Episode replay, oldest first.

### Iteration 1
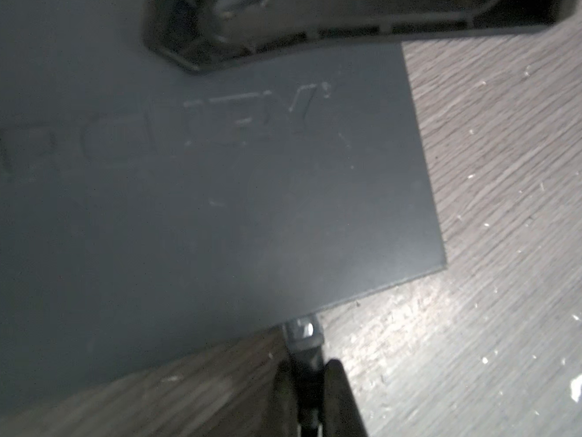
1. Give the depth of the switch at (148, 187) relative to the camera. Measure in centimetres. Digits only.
7.6
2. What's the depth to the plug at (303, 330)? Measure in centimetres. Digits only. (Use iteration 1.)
8.7

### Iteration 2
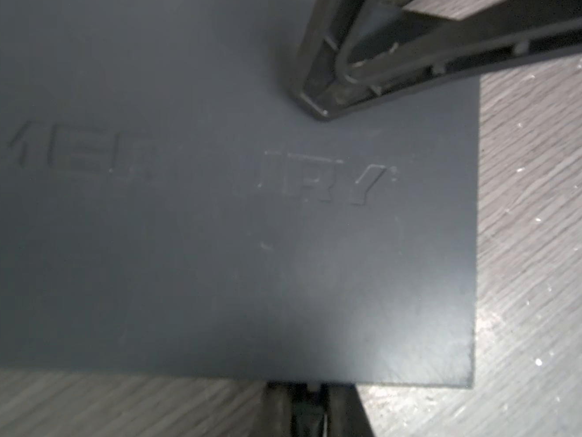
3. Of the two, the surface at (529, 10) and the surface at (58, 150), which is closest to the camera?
surface at (529, 10)

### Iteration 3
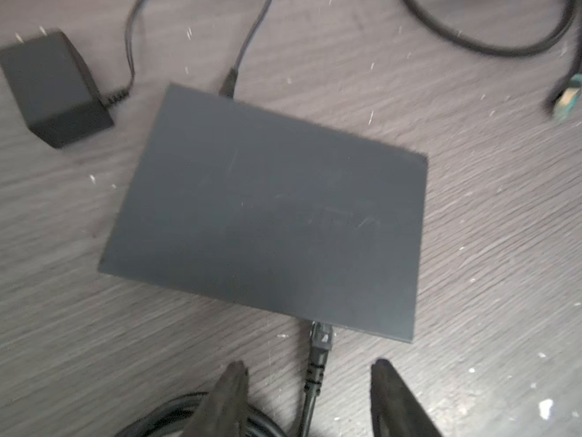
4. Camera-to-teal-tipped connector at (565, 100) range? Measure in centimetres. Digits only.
21.7
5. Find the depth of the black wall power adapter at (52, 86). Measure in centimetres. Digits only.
16.2
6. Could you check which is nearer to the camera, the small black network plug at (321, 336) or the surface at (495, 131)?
small black network plug at (321, 336)
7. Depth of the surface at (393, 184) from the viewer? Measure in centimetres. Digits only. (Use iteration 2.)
8.6
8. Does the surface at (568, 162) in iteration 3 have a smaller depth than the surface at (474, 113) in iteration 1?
no

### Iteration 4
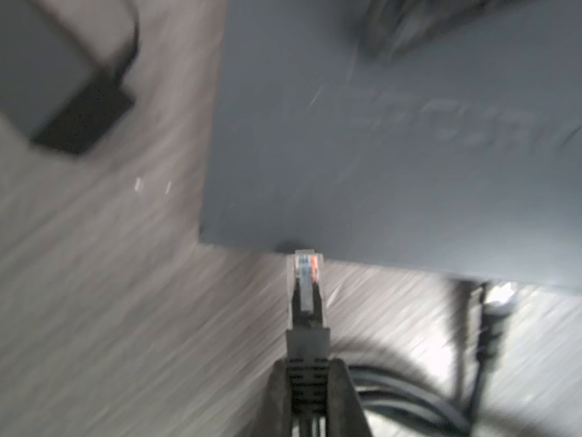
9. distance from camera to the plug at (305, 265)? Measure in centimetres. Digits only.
9.6

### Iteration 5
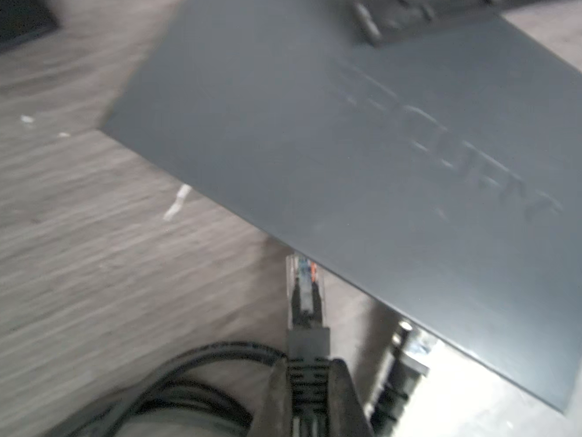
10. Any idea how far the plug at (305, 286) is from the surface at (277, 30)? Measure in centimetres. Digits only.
8.0
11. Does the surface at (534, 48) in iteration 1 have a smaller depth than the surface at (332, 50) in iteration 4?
no
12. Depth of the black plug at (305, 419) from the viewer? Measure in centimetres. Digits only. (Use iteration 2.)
8.2

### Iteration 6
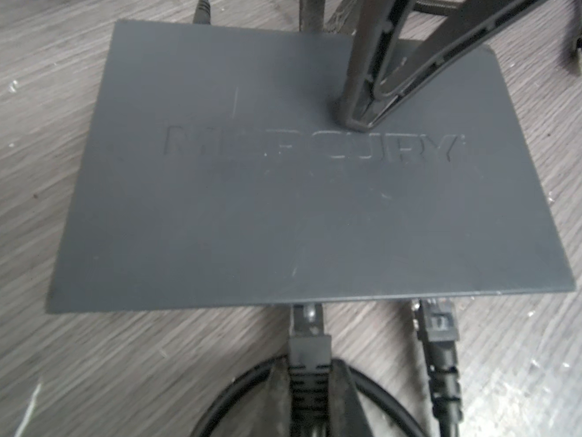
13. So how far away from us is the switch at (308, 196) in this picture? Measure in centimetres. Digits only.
10.2
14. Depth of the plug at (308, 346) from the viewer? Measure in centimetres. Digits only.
9.0
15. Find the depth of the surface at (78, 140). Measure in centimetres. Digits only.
12.7
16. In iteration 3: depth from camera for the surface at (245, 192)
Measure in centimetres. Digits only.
15.9
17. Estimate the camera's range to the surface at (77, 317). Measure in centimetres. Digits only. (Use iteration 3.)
16.1
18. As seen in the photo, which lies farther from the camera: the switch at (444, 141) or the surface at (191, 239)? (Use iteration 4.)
surface at (191, 239)
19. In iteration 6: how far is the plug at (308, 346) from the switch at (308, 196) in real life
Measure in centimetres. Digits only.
4.5
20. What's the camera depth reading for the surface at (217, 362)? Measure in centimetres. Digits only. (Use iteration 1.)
9.6
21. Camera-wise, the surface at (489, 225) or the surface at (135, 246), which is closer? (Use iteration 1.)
surface at (135, 246)
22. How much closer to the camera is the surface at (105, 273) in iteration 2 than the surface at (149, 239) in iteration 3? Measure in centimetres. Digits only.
6.9
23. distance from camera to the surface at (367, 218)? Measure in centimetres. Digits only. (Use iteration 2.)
8.4
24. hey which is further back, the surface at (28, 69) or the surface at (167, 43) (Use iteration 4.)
surface at (167, 43)
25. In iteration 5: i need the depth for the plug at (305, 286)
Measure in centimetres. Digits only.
9.6
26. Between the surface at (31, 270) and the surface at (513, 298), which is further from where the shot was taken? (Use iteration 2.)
surface at (513, 298)
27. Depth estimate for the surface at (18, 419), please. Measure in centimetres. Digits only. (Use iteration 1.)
8.6
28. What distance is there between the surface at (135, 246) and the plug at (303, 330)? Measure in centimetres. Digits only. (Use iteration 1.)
5.0
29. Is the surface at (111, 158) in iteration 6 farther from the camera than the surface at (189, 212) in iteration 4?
no
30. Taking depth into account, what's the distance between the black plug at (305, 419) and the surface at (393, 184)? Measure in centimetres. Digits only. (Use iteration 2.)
6.6
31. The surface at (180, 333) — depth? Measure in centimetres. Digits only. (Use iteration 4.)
12.9
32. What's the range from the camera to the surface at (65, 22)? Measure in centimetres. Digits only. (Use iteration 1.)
7.2
